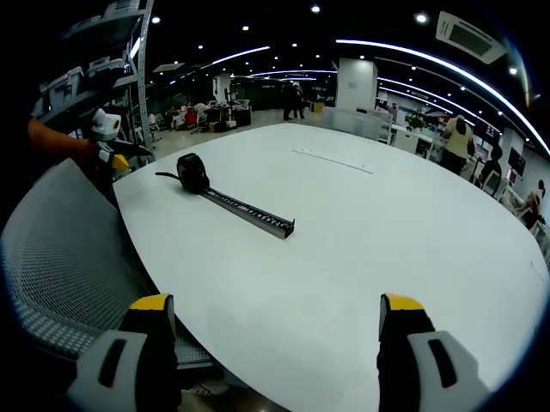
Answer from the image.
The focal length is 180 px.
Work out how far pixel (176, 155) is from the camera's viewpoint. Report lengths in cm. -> 65.2
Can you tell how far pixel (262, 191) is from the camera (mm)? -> 401
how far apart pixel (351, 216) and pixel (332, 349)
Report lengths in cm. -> 24.6
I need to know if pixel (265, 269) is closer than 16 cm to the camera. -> No.
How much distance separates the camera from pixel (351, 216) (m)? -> 0.331
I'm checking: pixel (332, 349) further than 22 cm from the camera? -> No.
